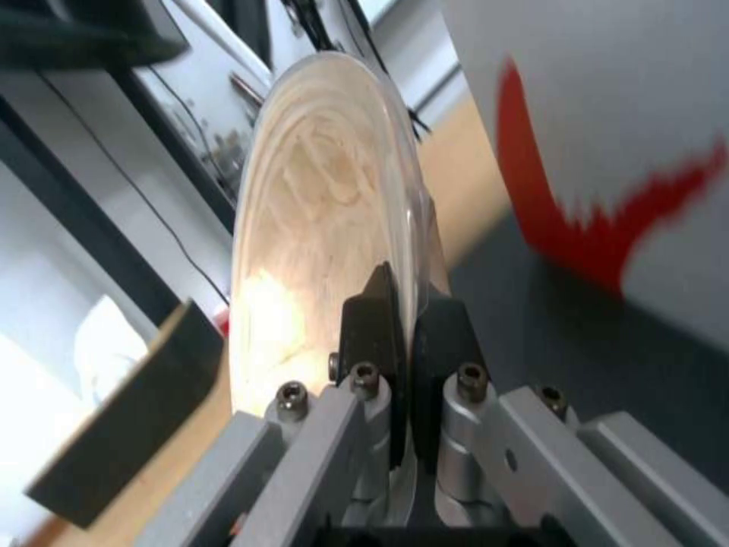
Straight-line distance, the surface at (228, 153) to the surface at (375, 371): 165.3 centimetres.
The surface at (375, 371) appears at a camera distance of 9.2 centimetres.
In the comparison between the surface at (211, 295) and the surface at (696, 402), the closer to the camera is the surface at (696, 402).
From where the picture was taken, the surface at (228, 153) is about 157.9 centimetres away.
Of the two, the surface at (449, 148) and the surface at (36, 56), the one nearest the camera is the surface at (449, 148).
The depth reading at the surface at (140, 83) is 97.1 centimetres.
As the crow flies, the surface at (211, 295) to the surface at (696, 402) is 92.0 centimetres.
